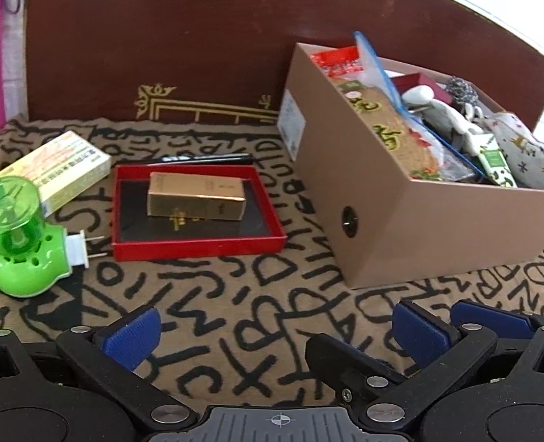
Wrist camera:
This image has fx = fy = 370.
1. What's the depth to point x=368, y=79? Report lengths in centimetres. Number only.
35.6
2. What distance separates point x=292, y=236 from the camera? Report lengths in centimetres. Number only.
33.1
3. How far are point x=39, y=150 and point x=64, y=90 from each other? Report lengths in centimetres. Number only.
15.0
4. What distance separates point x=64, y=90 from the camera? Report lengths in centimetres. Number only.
39.5
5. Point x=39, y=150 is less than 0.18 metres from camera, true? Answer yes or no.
no
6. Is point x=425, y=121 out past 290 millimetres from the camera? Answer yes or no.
yes
